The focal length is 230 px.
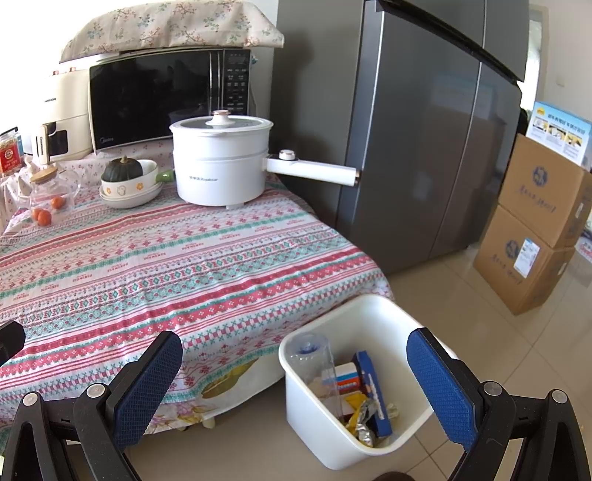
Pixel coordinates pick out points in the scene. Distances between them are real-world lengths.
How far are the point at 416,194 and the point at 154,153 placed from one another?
0.757 meters

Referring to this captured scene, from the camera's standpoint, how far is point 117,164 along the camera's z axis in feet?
1.647

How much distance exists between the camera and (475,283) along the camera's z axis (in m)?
0.941

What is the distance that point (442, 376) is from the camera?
0.249ft

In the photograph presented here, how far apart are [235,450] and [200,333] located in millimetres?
321

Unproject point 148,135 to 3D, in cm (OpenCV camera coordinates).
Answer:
(-40.1, -30.7, 60.9)

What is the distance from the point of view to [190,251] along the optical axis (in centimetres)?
44.0

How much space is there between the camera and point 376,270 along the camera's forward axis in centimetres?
44.5

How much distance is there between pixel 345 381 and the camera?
45.4 centimetres

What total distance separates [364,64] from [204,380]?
653 millimetres

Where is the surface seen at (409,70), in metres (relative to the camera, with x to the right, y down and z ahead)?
(0.252, -0.399, 0.476)

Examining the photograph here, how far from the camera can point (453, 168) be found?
2.416 ft

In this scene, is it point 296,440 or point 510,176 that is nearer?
point 296,440

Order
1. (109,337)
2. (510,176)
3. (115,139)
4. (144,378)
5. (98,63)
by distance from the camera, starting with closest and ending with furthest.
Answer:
1. (144,378)
2. (109,337)
3. (98,63)
4. (115,139)
5. (510,176)

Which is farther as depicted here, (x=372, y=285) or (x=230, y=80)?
(x=230, y=80)

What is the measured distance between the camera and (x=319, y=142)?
71.2 cm

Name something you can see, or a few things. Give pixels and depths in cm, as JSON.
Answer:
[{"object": "trash", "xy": [365, 399], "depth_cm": 42.0}, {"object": "white bin", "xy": [373, 307], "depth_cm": 46.0}]

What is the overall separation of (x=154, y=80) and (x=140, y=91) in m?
0.048
